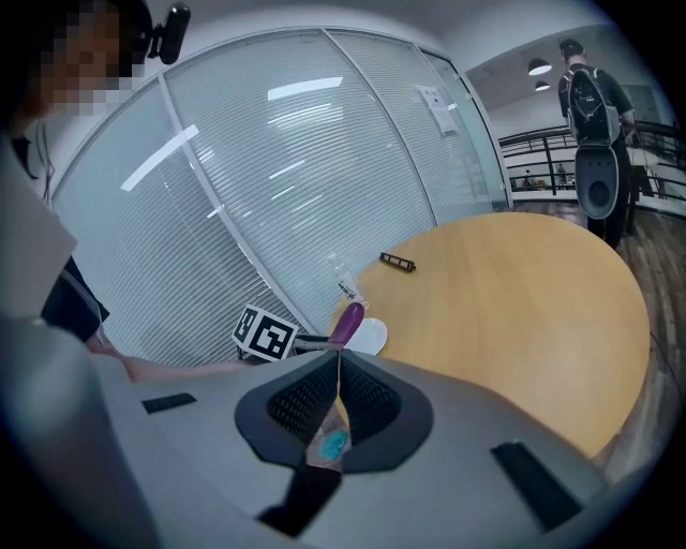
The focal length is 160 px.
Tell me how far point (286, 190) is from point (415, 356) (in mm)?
797

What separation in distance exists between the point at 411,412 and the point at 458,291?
473 millimetres

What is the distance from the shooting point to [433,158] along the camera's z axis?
0.954 metres

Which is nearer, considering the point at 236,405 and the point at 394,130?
the point at 236,405

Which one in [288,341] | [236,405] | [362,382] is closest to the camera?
[236,405]

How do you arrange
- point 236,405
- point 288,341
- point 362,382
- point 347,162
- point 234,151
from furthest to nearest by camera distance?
point 347,162 → point 234,151 → point 288,341 → point 362,382 → point 236,405

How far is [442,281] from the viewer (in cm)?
47.1

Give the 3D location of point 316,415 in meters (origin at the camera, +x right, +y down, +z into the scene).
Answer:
(-0.014, 0.084, 0.075)

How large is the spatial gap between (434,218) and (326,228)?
806 millimetres

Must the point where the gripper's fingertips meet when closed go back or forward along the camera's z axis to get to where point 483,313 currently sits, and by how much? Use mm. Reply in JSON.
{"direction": "forward", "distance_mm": 194}

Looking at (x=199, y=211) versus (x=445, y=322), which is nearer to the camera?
(x=445, y=322)

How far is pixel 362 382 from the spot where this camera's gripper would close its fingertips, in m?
0.037

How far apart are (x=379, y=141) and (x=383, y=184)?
284 mm

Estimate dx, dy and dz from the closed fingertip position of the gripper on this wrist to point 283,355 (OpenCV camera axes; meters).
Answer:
(-0.079, 0.071, 0.110)

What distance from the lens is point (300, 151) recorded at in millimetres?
669

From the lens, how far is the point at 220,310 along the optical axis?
65.9cm

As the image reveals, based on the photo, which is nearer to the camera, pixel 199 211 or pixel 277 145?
pixel 199 211

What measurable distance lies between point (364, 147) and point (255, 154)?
1.908ft

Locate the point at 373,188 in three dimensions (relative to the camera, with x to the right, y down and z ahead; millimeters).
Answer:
(180, -470, 841)

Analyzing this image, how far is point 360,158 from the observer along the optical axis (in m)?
0.781

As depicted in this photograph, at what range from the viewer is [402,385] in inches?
2.36

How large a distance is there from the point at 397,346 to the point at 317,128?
3.315 ft

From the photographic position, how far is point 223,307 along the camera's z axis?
2.180ft

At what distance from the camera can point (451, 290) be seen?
418 mm

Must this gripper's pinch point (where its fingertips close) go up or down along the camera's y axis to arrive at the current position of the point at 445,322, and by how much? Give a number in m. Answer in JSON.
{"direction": "down", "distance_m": 0.072}

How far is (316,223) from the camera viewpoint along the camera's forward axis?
0.765m

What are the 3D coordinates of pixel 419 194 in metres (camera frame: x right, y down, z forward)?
(0.525, -0.519, 0.965)
